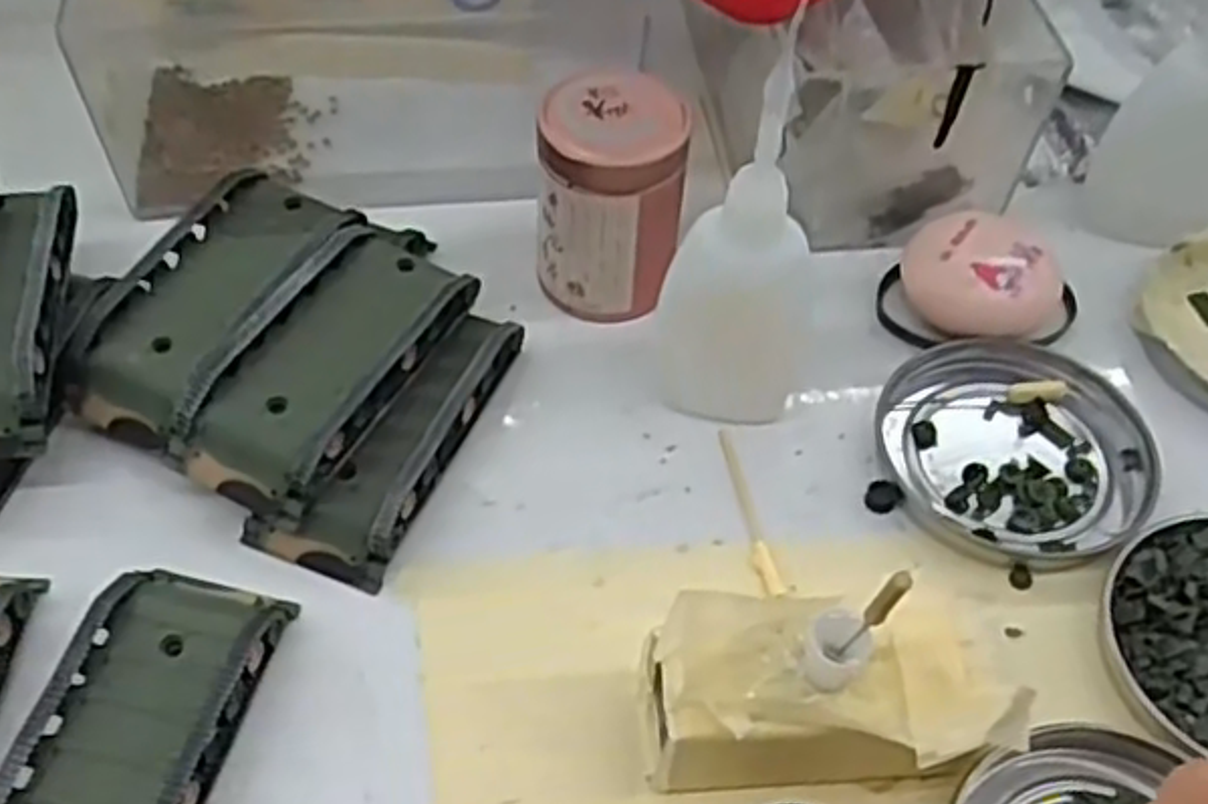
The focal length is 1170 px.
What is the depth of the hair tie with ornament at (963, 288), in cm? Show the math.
Endpoints: (874, 299), (1075, 299)
Physical size ≈ 6.4 cm
Size in pixels = 1075 − 874 = 201 px
Depth = focal length × physical size ÷ size in pixels = 1170 × 6.4 ÷ 201 = 37.3 cm
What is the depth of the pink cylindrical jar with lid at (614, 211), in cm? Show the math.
Endpoints: (616, 69), (616, 322)
Physical size ≈ 7.8 cm
Size in pixels = 322 − 69 = 253 px
Depth = focal length × physical size ÷ size in pixels = 1170 × 7.8 ÷ 253 = 36.1 cm
